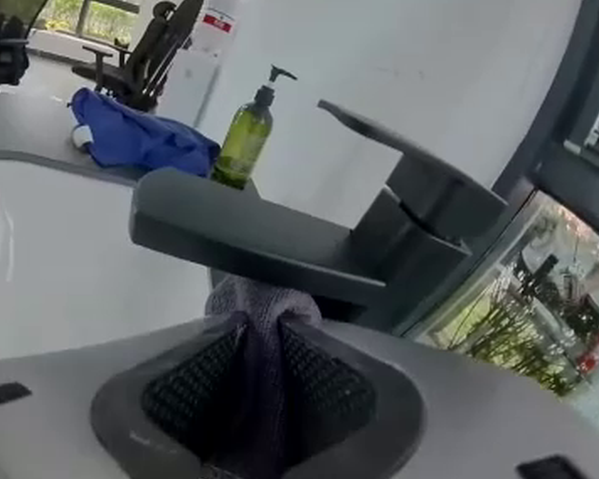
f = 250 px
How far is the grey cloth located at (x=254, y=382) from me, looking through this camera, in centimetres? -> I'd estimate 11.0 cm.
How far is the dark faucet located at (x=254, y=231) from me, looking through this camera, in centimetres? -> I'd estimate 10.0 cm.
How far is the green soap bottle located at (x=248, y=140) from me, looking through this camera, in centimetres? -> I'd estimate 34.3 cm.
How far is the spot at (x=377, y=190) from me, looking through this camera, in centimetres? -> I'd estimate 33.6 cm.
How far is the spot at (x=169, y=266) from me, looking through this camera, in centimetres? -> I'd estimate 22.4 cm.
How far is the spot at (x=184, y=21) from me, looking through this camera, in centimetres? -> I'd estimate 148.8 cm.
